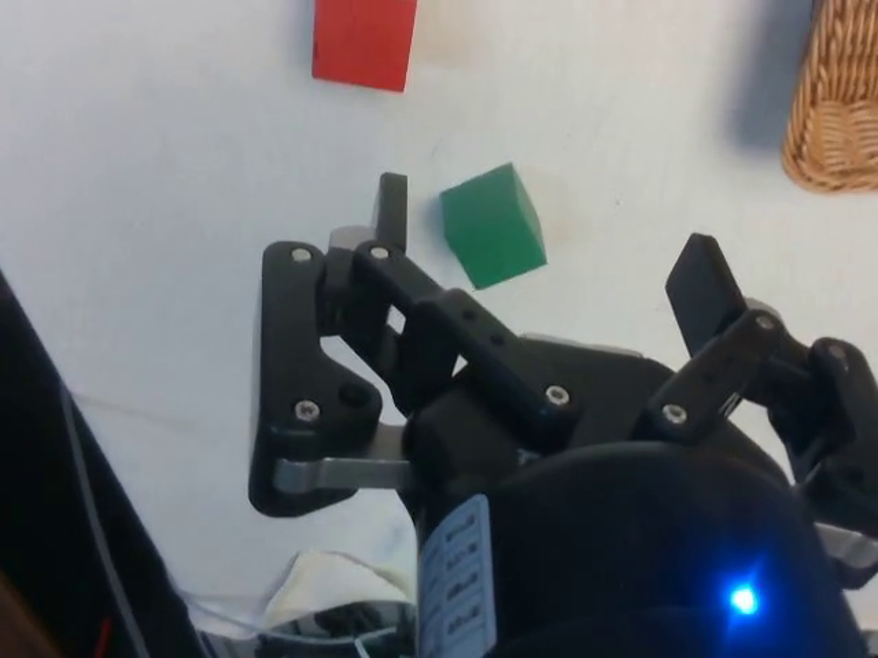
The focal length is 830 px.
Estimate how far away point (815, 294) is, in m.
0.61
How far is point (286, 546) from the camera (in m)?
0.81
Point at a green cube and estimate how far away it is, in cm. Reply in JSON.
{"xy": [489, 215], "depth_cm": 50.1}
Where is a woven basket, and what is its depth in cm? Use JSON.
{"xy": [830, 144], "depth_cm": 47.0}
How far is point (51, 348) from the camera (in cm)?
63.4
